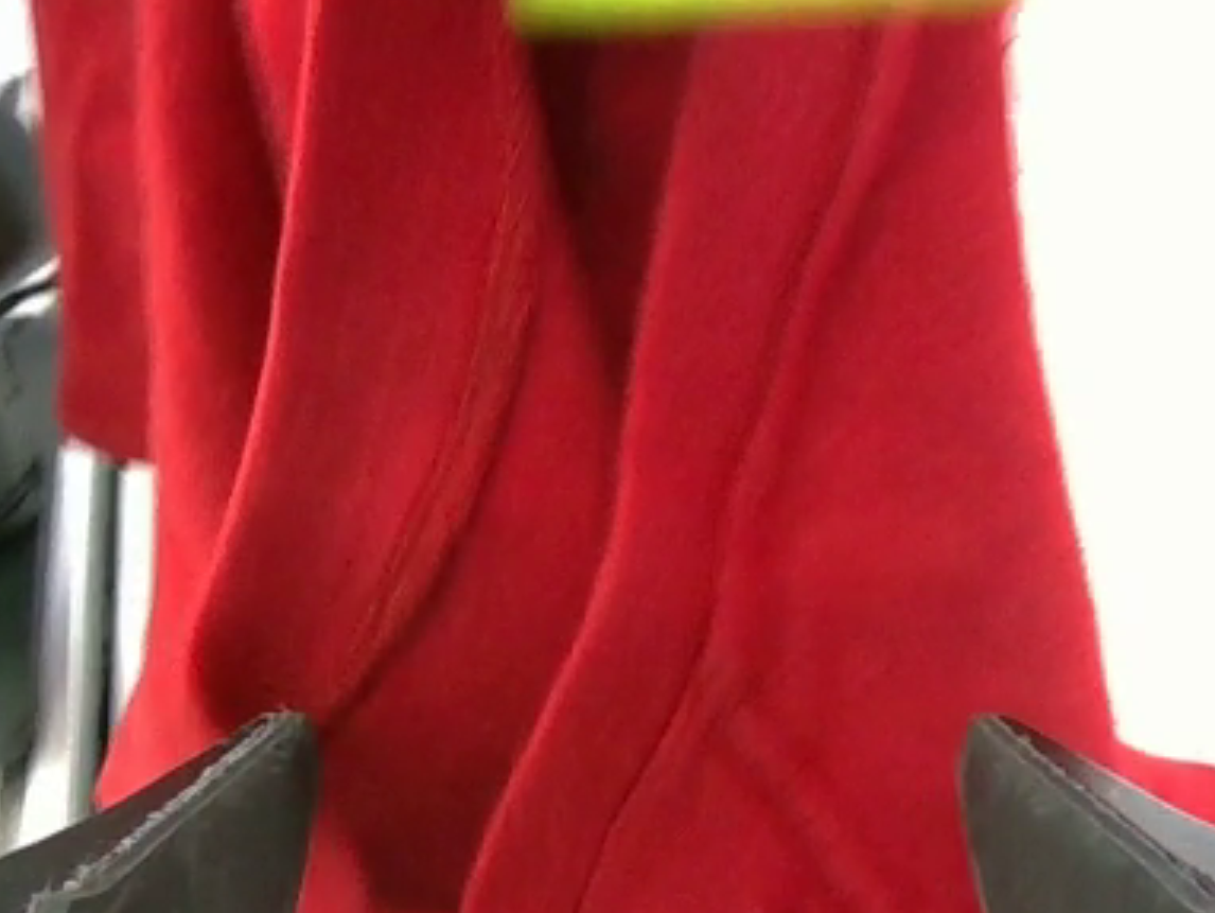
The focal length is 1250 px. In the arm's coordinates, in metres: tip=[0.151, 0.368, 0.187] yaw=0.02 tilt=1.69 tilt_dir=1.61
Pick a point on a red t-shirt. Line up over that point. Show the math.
Red t-shirt: at (583, 399)
Spot straight below the gripper: (633, 748)
Gap right in the picture ≈ -0.010 m
Gap up in the picture ≈ 0.018 m
Picture right, in the arm's axes = (cos(yaw), sin(yaw)) = (cos(0.02), sin(0.02)) = (1.000, 0.020)
Picture up, in the arm's axes = (-sin(yaw), cos(yaw)) = (-0.020, 1.000)
Move = gap right × picture right + gap up × picture up = -0.010 × (1.000, 0.020) + 0.018 × (-0.020, 1.000) = (-0.010, 0.018) m
Goal = tip + move = (0.151, 0.368) + (-0.010, 0.018) = (0.141, 0.386) m
Length of the move = √((-0.010)² + 0.018²) = 0.021 m
Lined up before moving (within 0.02 m)? 0.021 ≥ 0.02, so no
